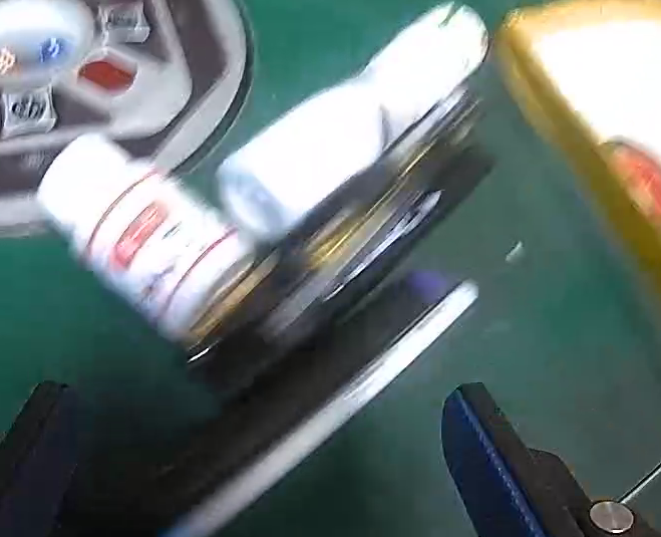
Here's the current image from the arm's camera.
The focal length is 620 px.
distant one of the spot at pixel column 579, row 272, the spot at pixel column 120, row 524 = The spot at pixel column 579, row 272
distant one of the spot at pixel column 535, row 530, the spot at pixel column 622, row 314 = The spot at pixel column 622, row 314
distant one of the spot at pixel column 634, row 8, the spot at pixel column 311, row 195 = The spot at pixel column 634, row 8
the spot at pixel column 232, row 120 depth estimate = 22.6 cm
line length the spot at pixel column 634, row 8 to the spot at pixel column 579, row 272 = 16.7 cm
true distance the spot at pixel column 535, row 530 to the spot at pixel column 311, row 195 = 12.5 cm
